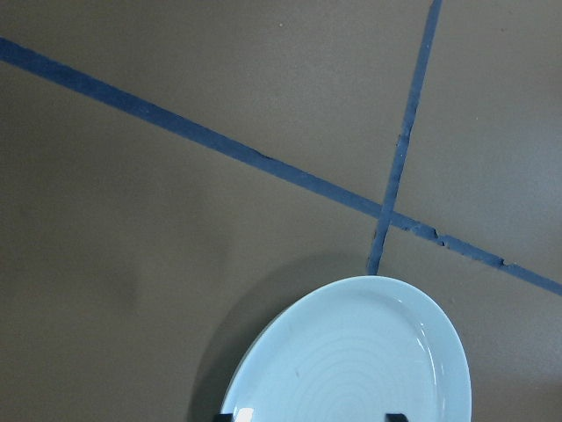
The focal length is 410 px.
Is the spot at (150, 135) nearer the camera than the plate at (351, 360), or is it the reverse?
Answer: the spot at (150, 135)
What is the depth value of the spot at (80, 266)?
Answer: about 19.6 cm
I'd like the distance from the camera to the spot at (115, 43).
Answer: about 20.4 cm
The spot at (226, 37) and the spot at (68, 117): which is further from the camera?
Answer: the spot at (226, 37)
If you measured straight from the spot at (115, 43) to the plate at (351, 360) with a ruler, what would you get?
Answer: about 22.7 cm
